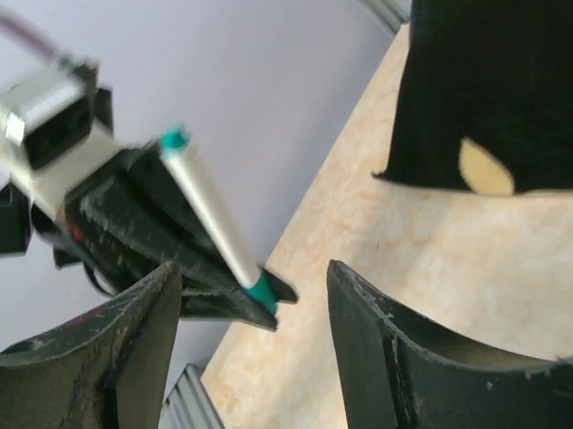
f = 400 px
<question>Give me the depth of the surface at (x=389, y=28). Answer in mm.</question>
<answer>747 mm</answer>
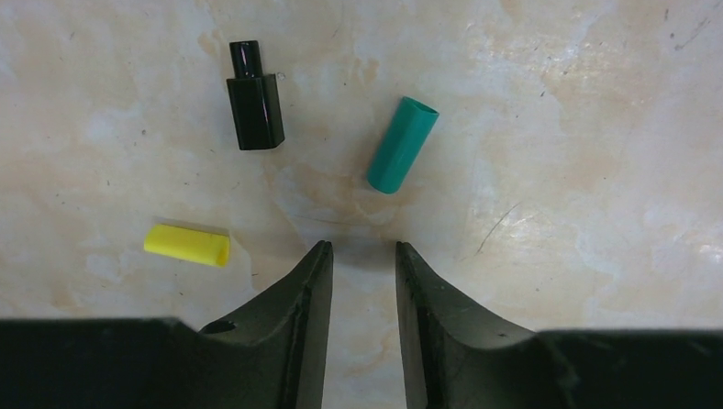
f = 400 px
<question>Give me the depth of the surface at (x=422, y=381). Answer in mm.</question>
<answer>77 mm</answer>
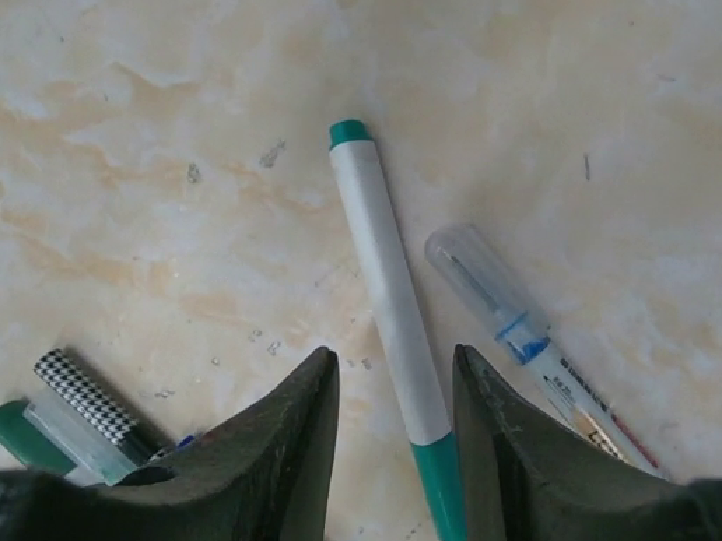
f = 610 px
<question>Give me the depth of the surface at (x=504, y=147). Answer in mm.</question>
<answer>170 mm</answer>
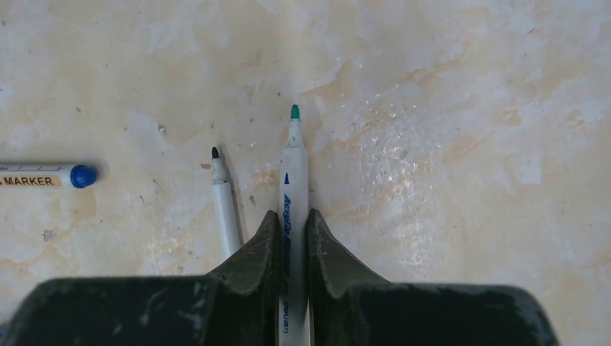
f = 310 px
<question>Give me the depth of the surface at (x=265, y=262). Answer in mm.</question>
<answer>85 mm</answer>
